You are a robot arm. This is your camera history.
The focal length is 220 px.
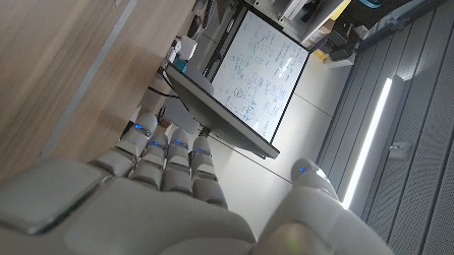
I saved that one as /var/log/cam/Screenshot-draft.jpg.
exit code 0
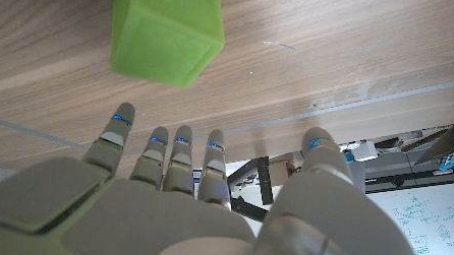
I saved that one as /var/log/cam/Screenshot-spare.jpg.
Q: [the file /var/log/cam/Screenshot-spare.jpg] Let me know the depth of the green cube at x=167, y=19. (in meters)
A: I'd say 0.12 m.
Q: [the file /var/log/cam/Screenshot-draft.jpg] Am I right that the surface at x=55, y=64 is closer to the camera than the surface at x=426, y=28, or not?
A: yes
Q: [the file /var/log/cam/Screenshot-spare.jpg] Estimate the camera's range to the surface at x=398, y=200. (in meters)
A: About 1.46 m from the camera.
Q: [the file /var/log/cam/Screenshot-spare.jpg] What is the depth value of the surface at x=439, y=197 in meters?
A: 1.40 m from the camera.
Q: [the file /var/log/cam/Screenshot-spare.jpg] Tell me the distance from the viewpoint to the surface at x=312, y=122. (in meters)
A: Depth: 0.43 m.
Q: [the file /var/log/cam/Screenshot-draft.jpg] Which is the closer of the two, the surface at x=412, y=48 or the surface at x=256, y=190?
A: The nearer one is the surface at x=412, y=48.
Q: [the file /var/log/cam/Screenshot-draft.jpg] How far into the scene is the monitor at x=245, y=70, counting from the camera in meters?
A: The depth is 1.82 m.
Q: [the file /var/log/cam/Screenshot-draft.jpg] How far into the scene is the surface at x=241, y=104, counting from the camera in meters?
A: I'd say 1.81 m.
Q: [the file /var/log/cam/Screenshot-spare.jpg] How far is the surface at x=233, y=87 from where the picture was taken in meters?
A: The camera is 0.29 m from the surface at x=233, y=87.
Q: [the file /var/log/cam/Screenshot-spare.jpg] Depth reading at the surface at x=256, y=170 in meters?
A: 0.73 m from the camera.
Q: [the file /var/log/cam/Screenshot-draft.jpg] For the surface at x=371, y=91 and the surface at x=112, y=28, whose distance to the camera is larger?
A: That would be the surface at x=371, y=91.
